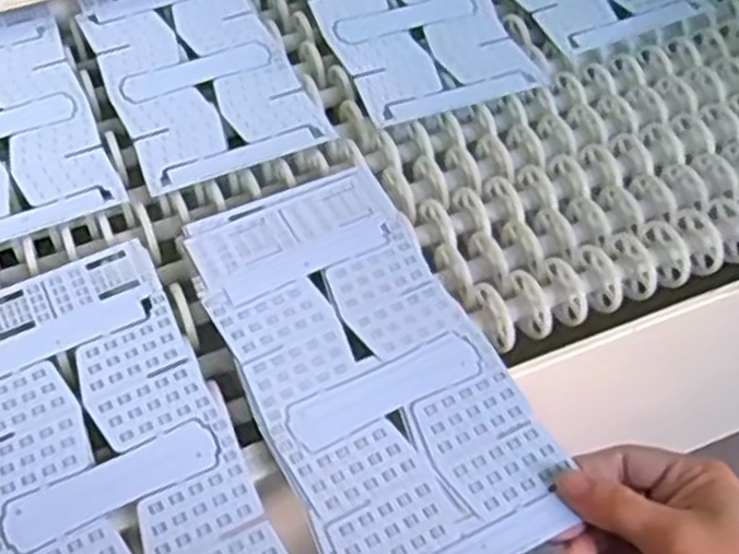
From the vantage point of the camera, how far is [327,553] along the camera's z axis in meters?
0.41

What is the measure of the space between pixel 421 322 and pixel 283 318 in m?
0.08

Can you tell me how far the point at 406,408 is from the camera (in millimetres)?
456

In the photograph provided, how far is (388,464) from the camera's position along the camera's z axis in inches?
17.25

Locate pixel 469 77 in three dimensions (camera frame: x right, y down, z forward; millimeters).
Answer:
(71, -143, 620)

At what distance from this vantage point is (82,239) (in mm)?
540

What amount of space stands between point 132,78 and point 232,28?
87 mm

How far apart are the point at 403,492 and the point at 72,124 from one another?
0.34 m

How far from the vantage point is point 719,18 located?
688 millimetres

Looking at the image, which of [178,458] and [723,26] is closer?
[178,458]

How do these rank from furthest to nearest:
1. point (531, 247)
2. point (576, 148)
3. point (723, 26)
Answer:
point (723, 26)
point (576, 148)
point (531, 247)

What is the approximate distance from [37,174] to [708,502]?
42.8 cm

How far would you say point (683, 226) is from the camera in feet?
1.87

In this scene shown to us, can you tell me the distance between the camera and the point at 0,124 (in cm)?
56.9

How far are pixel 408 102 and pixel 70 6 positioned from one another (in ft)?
0.92

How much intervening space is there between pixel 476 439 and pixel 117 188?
0.27m

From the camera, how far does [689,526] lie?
408mm

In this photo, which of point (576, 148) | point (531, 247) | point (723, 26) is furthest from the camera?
point (723, 26)

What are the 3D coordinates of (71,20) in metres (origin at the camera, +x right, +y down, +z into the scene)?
(-0.230, -0.199, 0.641)

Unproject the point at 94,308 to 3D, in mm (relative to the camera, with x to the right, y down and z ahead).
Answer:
(-158, 18, 483)

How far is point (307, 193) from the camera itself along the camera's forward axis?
53.8 centimetres

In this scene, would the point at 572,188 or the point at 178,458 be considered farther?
the point at 572,188
